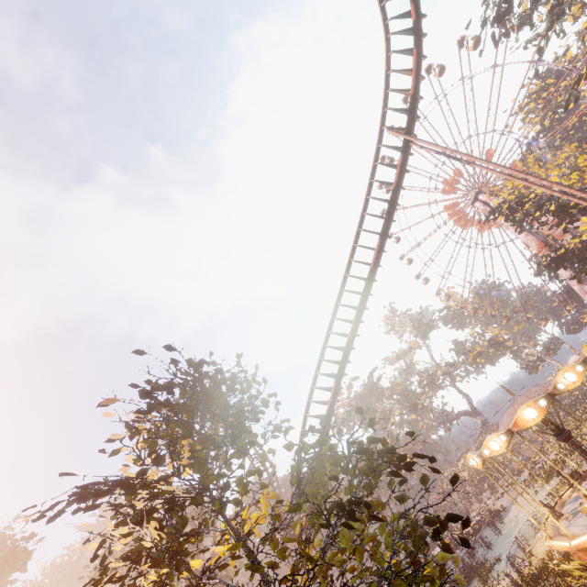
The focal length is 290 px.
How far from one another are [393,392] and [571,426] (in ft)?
86.9

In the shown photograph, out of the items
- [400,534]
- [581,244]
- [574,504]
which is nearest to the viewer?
[400,534]

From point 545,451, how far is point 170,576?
47.2 m

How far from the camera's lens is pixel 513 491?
32188mm

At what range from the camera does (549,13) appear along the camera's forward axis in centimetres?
2755

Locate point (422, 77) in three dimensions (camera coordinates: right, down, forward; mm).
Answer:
(6696, -11223, 15250)

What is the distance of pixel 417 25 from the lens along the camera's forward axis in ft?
45.9

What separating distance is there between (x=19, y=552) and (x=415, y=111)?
33.4m

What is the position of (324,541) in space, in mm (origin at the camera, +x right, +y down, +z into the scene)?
(457, 3688, 4363)

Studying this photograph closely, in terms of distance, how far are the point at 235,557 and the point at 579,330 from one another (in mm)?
85662

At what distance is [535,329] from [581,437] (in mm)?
53381

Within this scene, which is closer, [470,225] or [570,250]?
[570,250]

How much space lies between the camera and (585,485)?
14.2 meters

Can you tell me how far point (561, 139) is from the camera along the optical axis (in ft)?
203

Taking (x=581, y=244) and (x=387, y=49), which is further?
(x=581, y=244)

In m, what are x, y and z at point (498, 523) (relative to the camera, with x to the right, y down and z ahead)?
(18.20, 20.40, 26.06)

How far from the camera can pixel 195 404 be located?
4.91m

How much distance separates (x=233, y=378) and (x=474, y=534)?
114ft

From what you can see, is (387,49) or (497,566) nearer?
(387,49)

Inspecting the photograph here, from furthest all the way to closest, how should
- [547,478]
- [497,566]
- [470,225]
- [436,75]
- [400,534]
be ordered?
1. [470,225]
2. [436,75]
3. [547,478]
4. [497,566]
5. [400,534]

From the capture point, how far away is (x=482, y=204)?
1769 inches

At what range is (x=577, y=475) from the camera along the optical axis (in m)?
14.5

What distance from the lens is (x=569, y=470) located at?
21.9 metres
